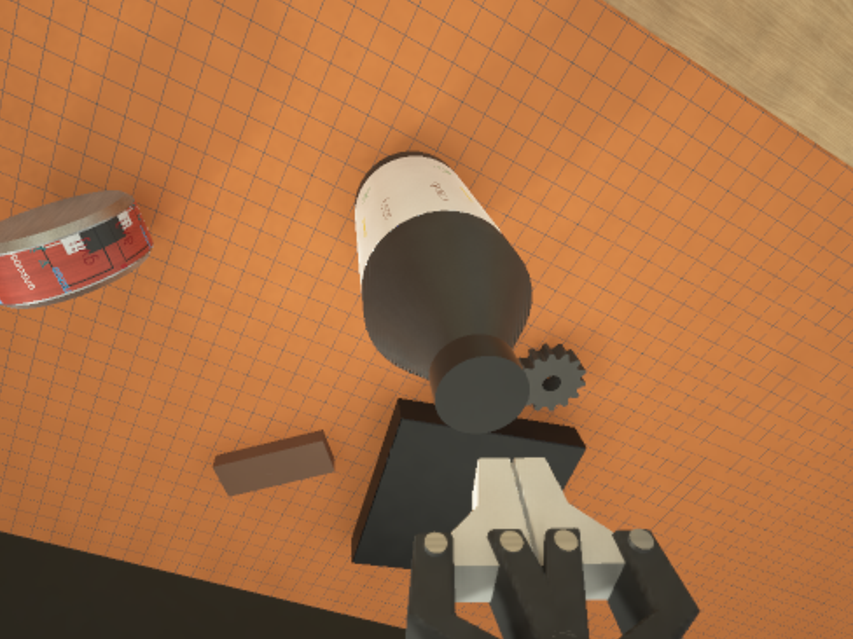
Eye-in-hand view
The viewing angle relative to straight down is 30°.
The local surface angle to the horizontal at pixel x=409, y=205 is 90°.
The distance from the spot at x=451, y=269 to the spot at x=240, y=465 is 29.2 cm.
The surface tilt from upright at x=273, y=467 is 90°.
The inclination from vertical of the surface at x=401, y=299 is 29°.
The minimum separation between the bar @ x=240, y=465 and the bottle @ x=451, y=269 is 15.3 cm.
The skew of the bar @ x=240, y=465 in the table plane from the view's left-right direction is 12°.
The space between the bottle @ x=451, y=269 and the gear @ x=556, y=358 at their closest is 10.7 cm.
